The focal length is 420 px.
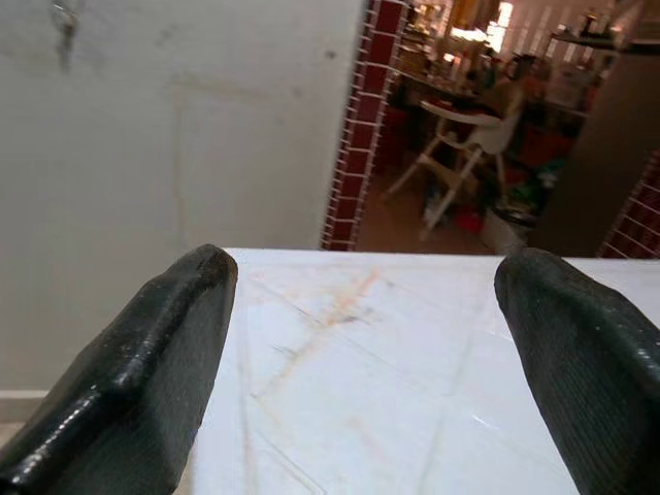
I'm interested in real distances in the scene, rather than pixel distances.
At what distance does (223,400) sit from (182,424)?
213 mm

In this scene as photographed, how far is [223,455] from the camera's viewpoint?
0.235 meters

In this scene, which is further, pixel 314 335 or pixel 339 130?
pixel 339 130

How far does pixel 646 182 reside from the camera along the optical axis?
45.52 inches

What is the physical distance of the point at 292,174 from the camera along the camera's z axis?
84.8 centimetres

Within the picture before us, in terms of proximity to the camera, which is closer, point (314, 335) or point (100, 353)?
point (100, 353)

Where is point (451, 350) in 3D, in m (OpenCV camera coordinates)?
(0.106, 0.095, 0.353)

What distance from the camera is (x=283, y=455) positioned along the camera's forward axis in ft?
0.792

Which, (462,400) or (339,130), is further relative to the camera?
(339,130)

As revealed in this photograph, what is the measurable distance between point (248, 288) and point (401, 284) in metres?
0.157

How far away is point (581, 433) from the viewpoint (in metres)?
0.071

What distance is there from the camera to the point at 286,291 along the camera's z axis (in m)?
0.385

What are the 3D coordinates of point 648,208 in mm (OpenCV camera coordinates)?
(888, -78, 1141)

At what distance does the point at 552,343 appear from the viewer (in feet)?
0.259

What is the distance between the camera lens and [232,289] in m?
0.103

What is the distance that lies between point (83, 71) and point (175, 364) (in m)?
0.802

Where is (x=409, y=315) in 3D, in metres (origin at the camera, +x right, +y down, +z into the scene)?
(0.077, 0.072, 0.387)

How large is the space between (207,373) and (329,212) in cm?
78.7

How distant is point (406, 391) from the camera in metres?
0.303

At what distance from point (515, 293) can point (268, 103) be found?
29.87 inches

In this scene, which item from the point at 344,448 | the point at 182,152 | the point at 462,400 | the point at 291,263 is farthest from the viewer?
the point at 182,152

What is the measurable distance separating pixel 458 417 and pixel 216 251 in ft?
0.838

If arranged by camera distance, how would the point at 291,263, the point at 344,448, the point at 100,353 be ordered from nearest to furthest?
1. the point at 100,353
2. the point at 344,448
3. the point at 291,263
